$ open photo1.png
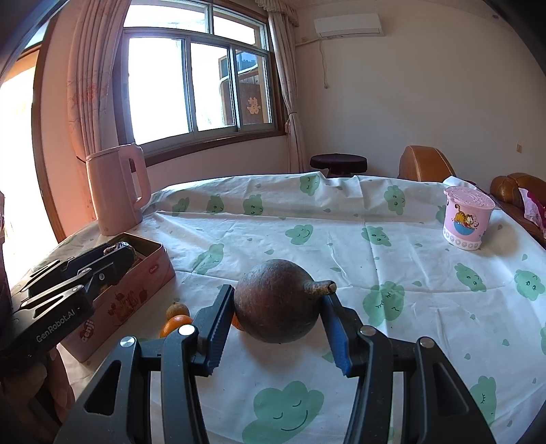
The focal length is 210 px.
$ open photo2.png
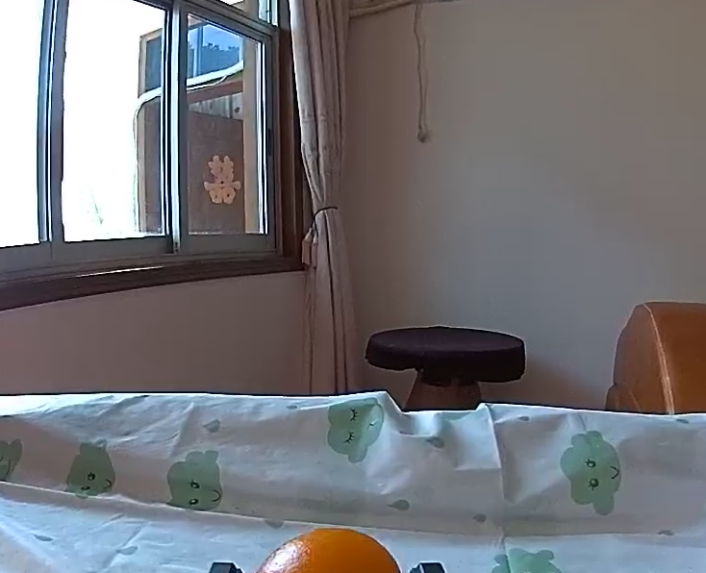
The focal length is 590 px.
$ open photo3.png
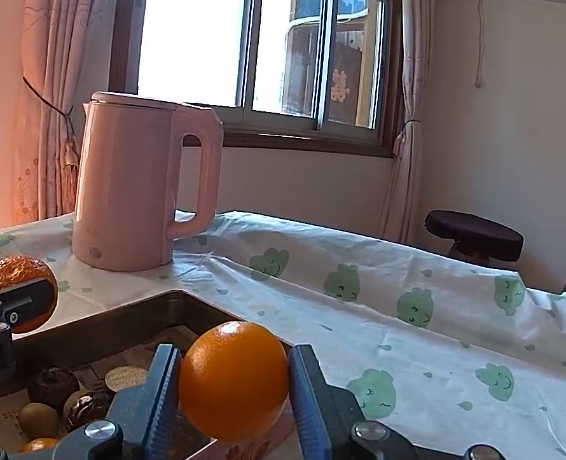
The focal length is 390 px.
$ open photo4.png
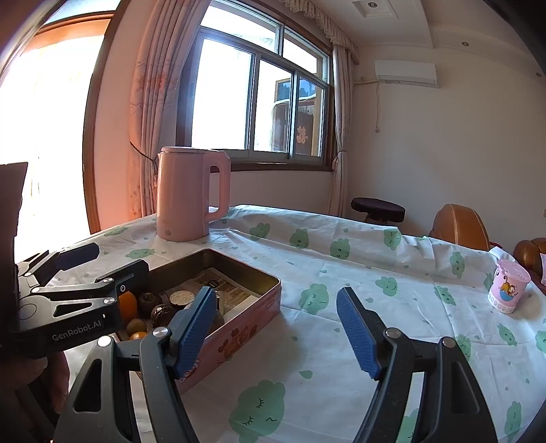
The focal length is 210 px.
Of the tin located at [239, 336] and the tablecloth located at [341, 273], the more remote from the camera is the tablecloth.
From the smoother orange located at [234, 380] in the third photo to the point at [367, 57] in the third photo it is 243.0 cm.
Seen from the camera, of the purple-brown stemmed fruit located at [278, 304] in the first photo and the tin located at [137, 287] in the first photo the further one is the tin.
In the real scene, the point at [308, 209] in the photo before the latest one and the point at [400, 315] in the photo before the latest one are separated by 150.1 cm, point to point.
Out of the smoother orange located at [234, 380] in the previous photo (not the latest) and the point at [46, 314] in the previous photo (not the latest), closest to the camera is the smoother orange located at [234, 380] in the previous photo (not the latest).
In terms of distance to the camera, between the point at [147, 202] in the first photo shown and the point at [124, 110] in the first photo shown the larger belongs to the point at [124, 110] in the first photo shown.
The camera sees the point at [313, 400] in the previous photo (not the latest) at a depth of 8.6 cm.
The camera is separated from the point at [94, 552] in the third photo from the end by 31.6 cm.
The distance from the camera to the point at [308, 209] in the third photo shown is 192.0 cm.
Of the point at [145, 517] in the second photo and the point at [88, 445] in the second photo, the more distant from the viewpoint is the point at [88, 445] in the second photo.
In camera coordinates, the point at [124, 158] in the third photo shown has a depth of 42.6 cm.
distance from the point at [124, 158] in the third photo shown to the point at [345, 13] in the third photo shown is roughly 200.3 cm
